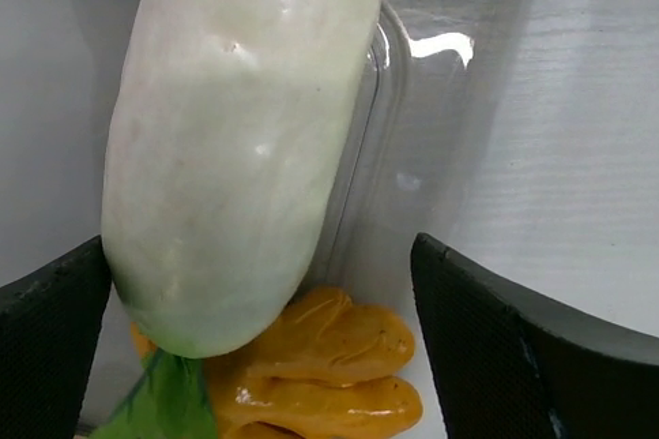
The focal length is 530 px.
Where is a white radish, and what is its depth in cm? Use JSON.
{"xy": [241, 97], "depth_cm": 11.0}
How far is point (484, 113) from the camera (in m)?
0.162
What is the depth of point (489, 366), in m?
0.098
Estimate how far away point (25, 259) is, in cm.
19.0
